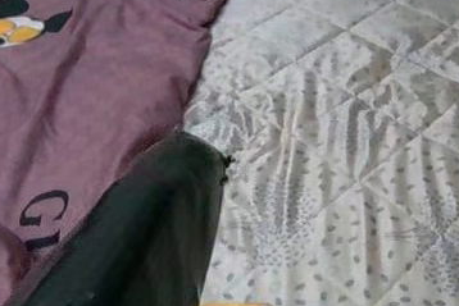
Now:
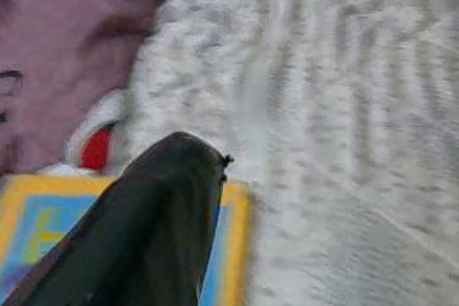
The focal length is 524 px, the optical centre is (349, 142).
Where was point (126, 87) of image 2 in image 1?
hidden
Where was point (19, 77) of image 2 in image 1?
[66, 197]
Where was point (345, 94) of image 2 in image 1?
[357, 201]
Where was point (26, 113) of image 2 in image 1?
hidden
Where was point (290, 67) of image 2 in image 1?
[306, 173]
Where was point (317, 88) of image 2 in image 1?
[331, 196]
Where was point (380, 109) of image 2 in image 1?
[388, 218]
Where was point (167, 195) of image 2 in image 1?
on the gripper
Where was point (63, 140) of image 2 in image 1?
hidden
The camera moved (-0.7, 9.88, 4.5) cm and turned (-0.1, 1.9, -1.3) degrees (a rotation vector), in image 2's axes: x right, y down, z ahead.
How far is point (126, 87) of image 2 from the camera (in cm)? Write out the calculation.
Match in image 1: hidden, so can't triangulate
Depth ≈ 44.8 cm
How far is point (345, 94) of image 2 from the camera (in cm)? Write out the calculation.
Match in image 1: (357, 201)
Lens distortion: small
Corrected for the turn = (357, 201) rotated by (0.1, -1.9, 1.3) degrees = (338, 200)
Parallax in y = 200 − 94 = 106 px
Pixels from centre = 200 − 142 = 58 px
Depth = (focal length × move down − pixels from centre × move ahead) / parallax = (524 × 9.88 − 58 × 4.5) / 106 = (5177.12 − 261) / 106 = 4916.12 / 106 = 46.4 cm
